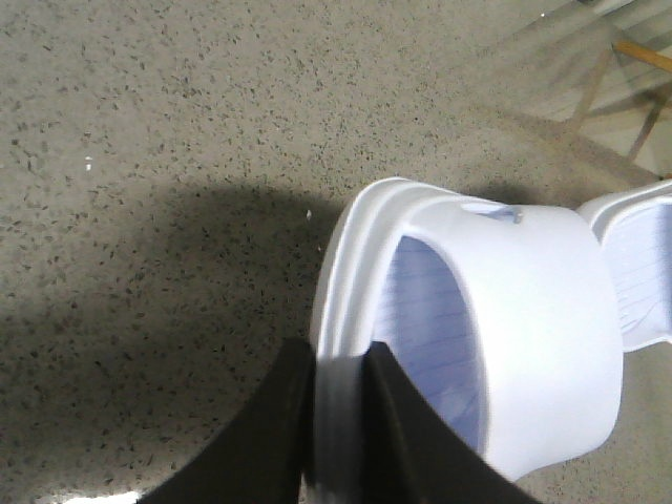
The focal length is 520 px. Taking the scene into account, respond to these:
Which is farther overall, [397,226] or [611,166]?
[611,166]

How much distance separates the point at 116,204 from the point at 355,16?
0.716 ft

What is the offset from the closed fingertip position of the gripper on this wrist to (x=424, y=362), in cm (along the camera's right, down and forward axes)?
(2.6, 0.6, 3.7)

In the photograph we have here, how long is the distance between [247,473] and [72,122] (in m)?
0.17

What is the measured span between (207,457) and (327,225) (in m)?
0.20

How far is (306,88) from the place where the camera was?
0.29 m

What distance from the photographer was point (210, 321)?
0.686ft

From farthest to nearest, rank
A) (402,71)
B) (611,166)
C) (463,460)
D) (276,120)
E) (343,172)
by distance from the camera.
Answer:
(611,166)
(402,71)
(343,172)
(276,120)
(463,460)

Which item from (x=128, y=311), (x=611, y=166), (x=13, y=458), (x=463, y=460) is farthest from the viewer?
(x=611, y=166)

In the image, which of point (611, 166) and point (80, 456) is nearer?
point (80, 456)

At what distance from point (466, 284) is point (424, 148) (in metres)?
0.24

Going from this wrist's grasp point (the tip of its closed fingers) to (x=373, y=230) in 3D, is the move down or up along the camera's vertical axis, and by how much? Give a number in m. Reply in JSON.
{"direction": "up", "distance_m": 0.033}

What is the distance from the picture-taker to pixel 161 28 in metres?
0.23

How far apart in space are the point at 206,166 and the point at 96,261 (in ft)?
0.21

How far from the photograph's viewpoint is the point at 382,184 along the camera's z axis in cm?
15.7

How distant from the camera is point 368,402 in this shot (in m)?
0.10

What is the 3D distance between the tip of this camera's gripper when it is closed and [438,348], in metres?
0.05

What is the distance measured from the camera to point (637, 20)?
2.832 feet

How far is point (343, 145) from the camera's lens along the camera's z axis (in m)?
0.30

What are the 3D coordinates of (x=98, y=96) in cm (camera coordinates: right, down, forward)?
(-9.1, -5.2, 20.0)

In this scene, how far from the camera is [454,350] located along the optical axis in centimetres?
15.1

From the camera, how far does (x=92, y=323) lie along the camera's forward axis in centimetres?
17.8

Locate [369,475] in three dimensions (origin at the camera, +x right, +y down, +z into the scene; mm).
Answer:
(6, 44, 94)

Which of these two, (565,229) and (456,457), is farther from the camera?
(565,229)

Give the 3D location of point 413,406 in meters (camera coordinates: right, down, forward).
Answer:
(0.013, 0.029, 0.086)

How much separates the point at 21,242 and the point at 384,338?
0.12 meters

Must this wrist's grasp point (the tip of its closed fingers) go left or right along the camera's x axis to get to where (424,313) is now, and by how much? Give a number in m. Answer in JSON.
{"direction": "right", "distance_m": 0.027}
